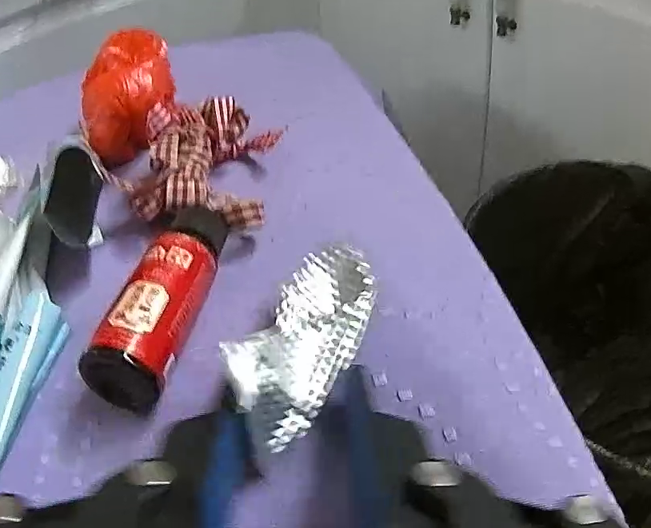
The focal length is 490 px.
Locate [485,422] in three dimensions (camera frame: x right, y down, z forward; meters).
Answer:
(0.041, 0.041, 0.117)

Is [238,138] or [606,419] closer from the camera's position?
[238,138]

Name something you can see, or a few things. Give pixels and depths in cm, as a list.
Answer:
- red bottle [157, 311]: 12.3 cm
- checked ribbon [201, 172]: 18.8 cm
- crumpled silver foil wrapper [309, 335]: 12.3 cm

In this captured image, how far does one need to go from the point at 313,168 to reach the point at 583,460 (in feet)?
0.526

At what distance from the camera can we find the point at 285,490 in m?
0.107

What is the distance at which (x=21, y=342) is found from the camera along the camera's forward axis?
0.129 meters

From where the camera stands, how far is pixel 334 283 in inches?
5.46

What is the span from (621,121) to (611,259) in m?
0.206

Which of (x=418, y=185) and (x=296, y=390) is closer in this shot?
(x=296, y=390)

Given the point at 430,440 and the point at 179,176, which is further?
the point at 179,176

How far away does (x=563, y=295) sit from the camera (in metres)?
0.385

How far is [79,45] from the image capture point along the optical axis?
25.20 inches

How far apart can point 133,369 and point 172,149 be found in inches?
3.98

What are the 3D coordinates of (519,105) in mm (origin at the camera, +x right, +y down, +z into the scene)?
(254, -205, 583)

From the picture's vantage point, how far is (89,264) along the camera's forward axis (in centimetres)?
17.3

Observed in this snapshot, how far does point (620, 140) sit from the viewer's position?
0.478 m

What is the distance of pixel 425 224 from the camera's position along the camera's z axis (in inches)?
7.19

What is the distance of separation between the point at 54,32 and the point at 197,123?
61.1cm
